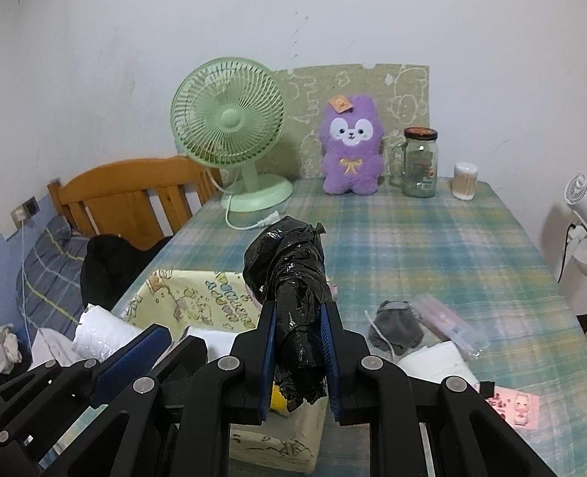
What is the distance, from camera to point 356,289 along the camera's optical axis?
35.8cm

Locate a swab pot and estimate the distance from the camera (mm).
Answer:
(464, 180), 495 mm

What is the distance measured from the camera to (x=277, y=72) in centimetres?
56.7

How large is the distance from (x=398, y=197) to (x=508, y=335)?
1.249ft

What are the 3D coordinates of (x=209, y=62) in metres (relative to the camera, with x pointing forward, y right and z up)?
(0.392, -0.147, 0.304)

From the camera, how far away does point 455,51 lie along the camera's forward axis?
0.440 meters

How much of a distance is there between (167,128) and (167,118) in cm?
3.0

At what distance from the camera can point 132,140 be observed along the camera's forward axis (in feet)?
2.417

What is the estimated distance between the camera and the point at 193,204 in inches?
32.46

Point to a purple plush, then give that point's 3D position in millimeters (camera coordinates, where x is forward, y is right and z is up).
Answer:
(350, 147), at (543, 116, 189)

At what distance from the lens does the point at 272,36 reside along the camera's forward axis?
516 millimetres

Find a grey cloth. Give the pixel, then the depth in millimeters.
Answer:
(394, 326), 258 millimeters

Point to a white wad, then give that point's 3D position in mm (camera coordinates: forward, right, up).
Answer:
(439, 362), at (220, 140, -120)

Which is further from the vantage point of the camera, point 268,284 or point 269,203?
point 269,203

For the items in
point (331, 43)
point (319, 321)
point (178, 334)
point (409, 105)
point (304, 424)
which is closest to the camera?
point (319, 321)

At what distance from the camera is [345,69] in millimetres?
534

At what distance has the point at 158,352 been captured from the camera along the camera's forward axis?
0.393 feet

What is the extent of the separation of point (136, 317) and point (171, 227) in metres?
0.709

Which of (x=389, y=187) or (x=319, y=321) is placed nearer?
(x=319, y=321)

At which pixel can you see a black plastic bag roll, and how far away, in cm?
(293, 277), 11.4 cm

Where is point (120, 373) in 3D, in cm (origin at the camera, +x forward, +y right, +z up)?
(9.6, -7.8, -6.1)

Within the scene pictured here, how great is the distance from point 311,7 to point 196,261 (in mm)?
597

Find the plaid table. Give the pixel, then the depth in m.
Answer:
(435, 246), 0.404 m
